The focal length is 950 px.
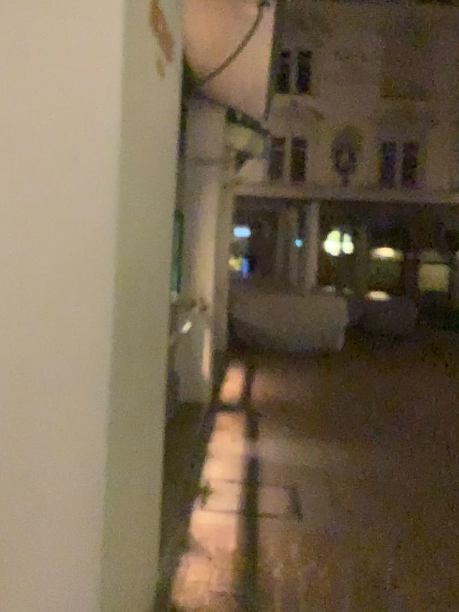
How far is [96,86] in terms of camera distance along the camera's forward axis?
2.32 meters

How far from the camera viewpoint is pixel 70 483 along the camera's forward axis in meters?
2.42

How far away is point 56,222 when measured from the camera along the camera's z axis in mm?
2355

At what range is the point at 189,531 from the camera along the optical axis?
4857mm

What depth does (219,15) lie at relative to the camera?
4.17m

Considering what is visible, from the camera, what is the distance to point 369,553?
4863 millimetres

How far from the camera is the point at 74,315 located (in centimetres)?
239

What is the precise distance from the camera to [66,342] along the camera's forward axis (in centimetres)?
238
